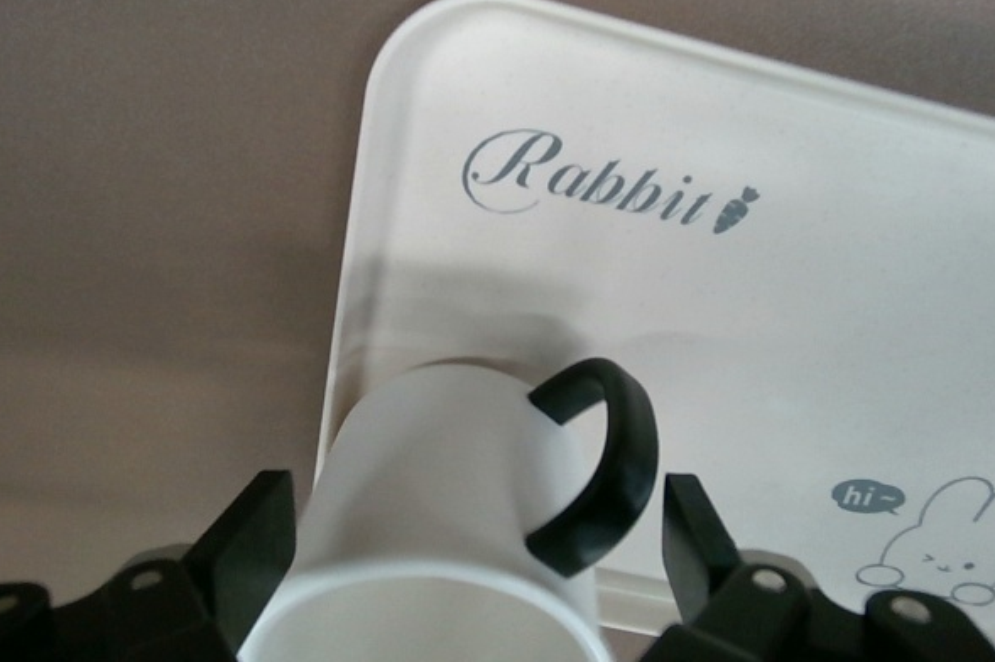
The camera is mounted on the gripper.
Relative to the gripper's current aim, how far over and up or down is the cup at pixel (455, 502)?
0.5cm to the left / 0.4cm up

